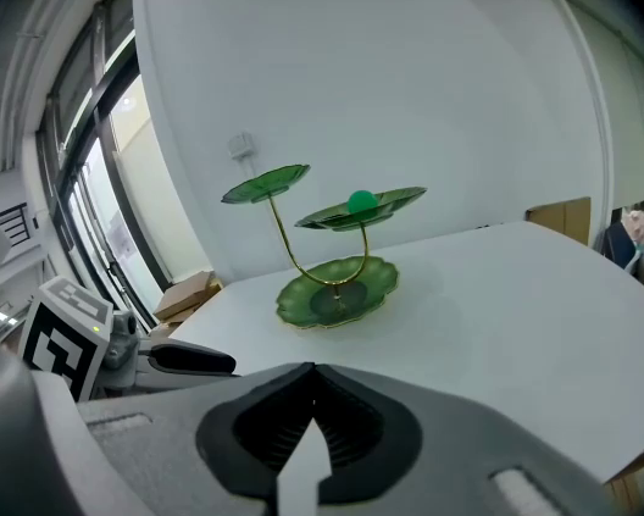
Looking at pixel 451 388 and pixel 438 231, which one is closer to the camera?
pixel 451 388

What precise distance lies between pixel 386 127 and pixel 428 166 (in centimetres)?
19.5

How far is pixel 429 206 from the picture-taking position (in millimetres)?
615

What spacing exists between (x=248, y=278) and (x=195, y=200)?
409 mm

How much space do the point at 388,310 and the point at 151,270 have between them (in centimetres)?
175.4

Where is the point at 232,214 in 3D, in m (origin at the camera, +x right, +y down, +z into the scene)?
(-0.365, -0.185, 0.703)

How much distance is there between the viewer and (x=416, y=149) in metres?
0.552

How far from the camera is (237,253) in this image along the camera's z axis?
0.766 m

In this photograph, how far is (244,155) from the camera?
616mm

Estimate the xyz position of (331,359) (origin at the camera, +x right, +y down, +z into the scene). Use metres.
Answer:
(0.015, 0.148, 0.247)

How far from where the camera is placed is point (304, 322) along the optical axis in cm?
29.3

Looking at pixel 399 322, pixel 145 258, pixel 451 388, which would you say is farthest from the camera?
pixel 145 258

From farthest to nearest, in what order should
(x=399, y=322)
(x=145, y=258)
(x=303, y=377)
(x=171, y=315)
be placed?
(x=145, y=258), (x=171, y=315), (x=399, y=322), (x=303, y=377)

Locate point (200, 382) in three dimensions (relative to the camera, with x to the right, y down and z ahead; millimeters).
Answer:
(-102, 103, 117)

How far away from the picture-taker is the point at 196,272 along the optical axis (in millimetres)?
1216

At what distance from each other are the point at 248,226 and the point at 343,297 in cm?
53.7

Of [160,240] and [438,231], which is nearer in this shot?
[438,231]

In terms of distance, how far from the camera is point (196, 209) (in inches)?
27.10

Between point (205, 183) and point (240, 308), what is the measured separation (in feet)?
1.786

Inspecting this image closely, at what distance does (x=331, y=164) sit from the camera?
60.4 centimetres

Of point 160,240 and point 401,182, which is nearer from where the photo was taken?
point 401,182

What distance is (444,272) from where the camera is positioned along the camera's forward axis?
0.346m

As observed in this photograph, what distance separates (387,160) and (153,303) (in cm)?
224.5
